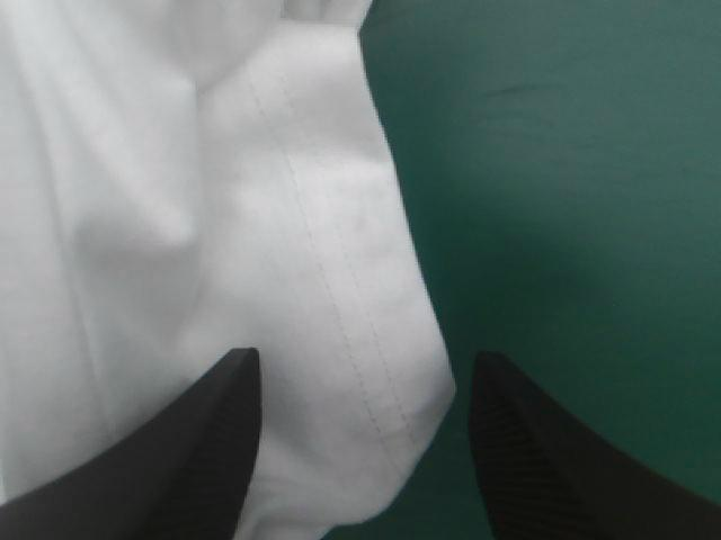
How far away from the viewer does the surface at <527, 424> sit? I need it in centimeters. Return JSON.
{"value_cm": 8.8}
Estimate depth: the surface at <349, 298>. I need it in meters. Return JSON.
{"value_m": 0.125}
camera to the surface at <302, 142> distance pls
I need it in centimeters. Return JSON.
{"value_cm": 12.1}
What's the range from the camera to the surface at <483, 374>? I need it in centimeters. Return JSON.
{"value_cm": 11.0}
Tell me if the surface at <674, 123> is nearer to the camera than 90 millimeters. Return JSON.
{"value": false}
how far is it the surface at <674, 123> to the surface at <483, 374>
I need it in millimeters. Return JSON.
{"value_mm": 68}
